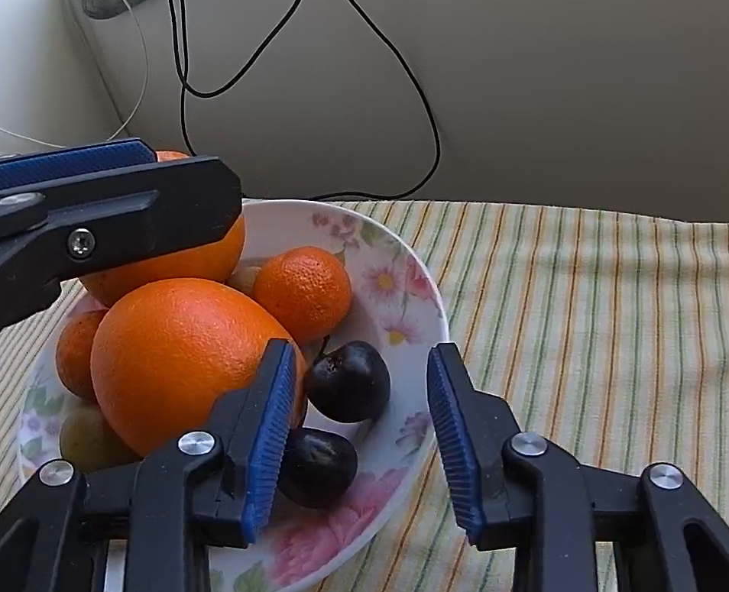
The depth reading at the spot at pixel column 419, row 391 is 138 millimetres.
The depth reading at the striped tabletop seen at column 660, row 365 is 149 millimetres.
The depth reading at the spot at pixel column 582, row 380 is 156 millimetres.
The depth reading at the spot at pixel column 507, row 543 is 70 millimetres.
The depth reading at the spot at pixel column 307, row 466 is 118 millimetres.
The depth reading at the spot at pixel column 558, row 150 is 378 millimetres.
